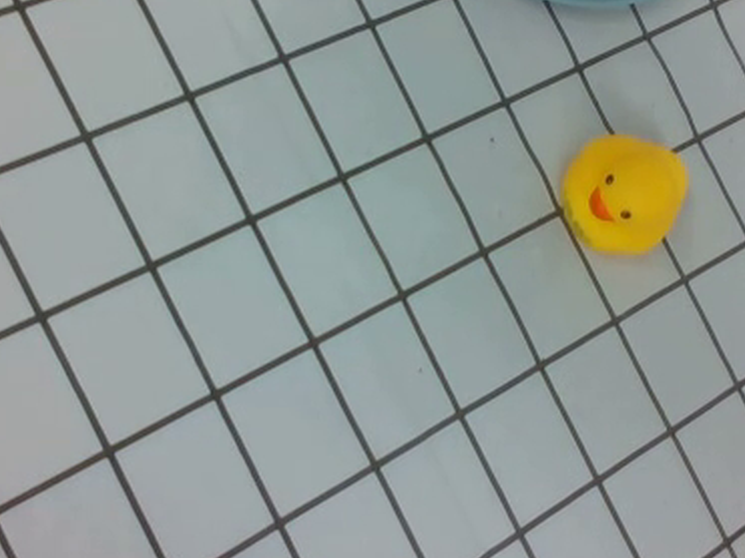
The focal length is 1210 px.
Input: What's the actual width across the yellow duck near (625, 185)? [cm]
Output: It measures about 4.4 centimeters.
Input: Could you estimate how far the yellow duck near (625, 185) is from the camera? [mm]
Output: It's 448 millimeters away.
